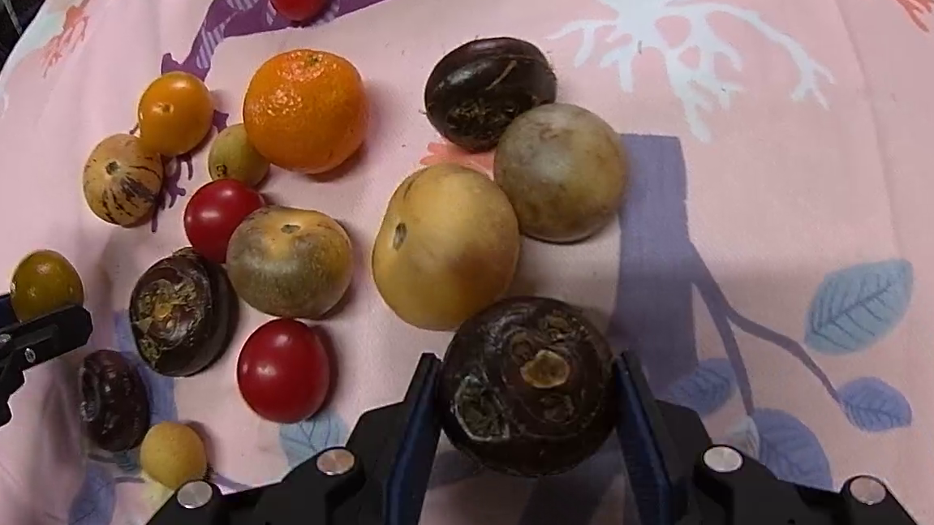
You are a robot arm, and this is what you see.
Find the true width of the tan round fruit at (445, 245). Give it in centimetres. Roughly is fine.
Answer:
4 cm wide.
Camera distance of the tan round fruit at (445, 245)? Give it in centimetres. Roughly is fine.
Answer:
Looks like 12 cm.
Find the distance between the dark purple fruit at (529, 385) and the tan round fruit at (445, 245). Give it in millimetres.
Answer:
I get 40 mm.
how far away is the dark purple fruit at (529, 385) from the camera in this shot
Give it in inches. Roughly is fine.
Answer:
Estimated at 4 in.
